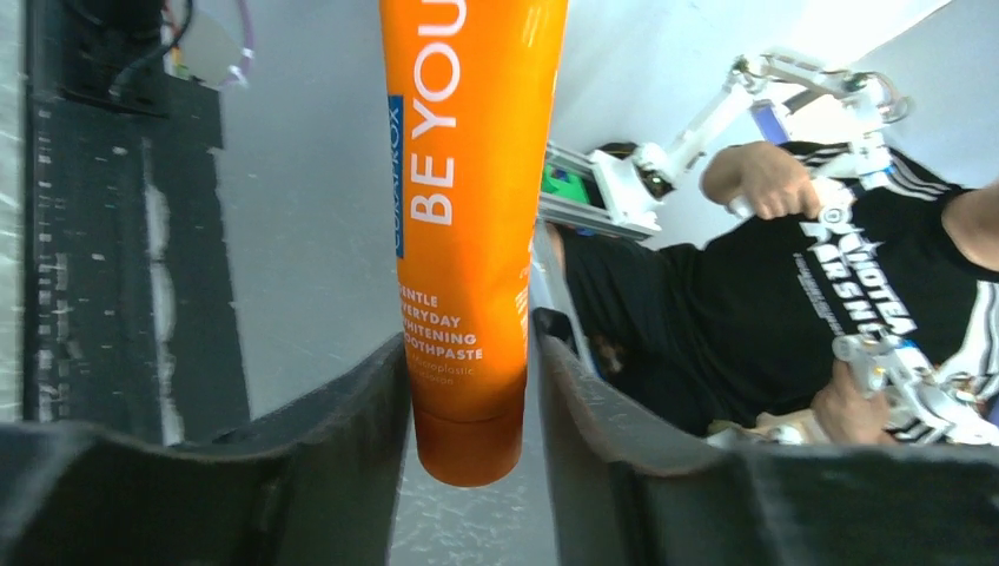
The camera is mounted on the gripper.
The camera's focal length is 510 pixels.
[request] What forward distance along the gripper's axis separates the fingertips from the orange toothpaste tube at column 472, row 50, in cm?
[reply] 0.6 cm more.
